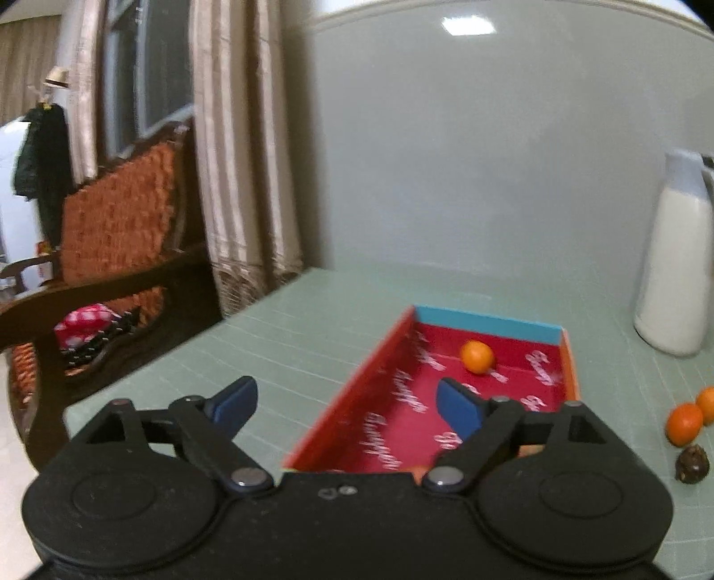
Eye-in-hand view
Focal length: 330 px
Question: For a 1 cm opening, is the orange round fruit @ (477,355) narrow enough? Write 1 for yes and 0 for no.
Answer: 0

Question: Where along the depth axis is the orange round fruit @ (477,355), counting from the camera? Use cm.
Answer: 30.3 cm.

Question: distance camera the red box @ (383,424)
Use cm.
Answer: 26.5 cm.

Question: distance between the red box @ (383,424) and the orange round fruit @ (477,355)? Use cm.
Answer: 11.5 cm.

